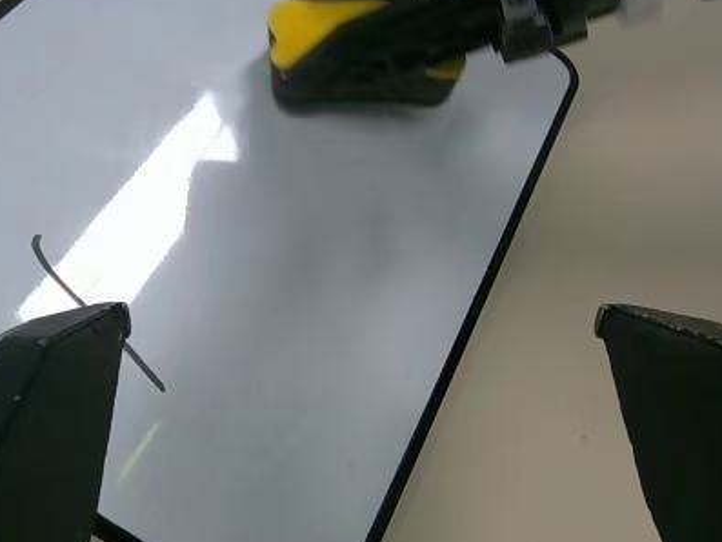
Q1. Tell me the distance from the viewpoint to point 504,186.
A1. Its depth is about 12.1 in.

Q2. Tell me how far into the scene point 242,137 sits, measured from the camera.
A2. Roughly 10.0 in from the viewpoint.

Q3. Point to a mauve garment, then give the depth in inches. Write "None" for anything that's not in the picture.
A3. None

Q4. Locate an eraser with one point. Write "None" for anything that's not in the picture.
A4. 353,44

